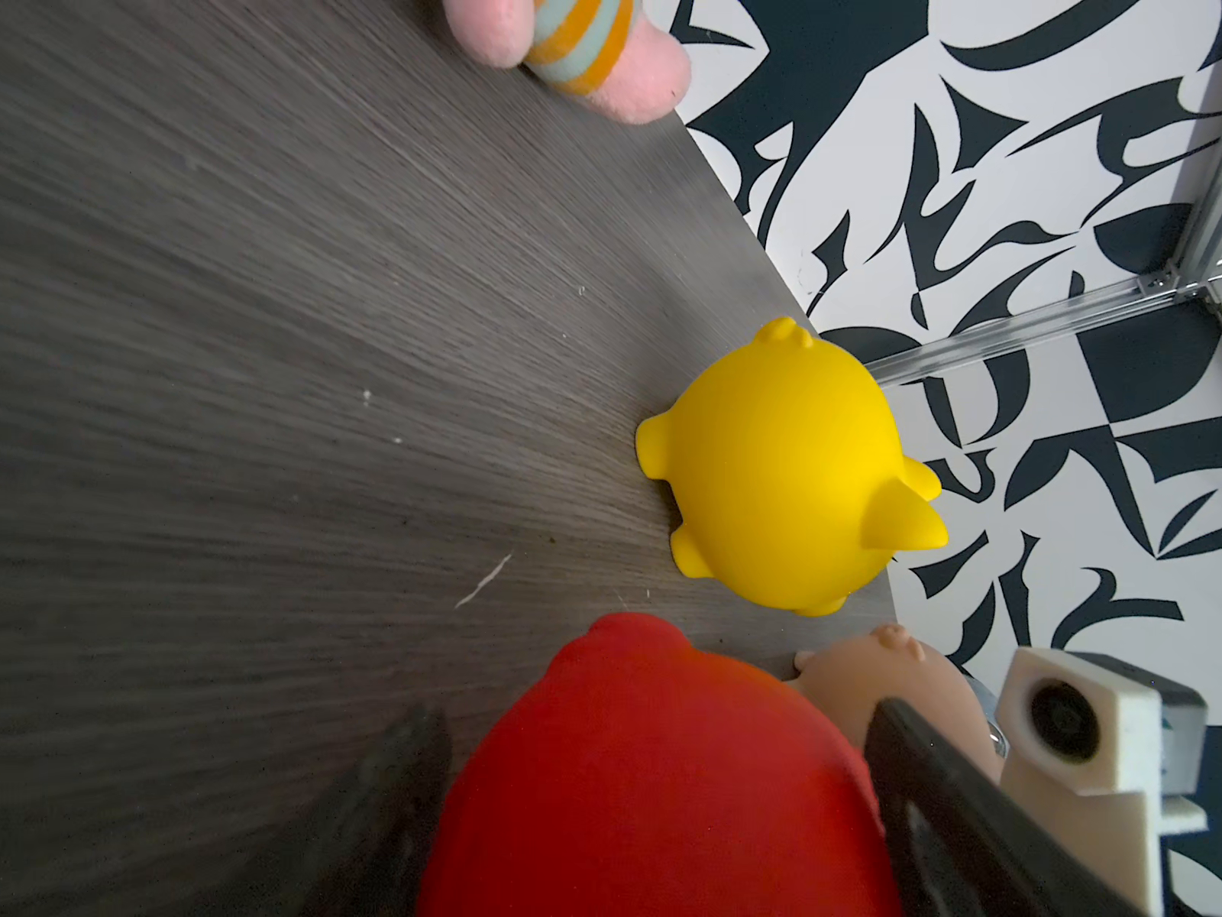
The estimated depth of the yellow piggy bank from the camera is nineteen centimetres.
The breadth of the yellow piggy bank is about eleven centimetres.
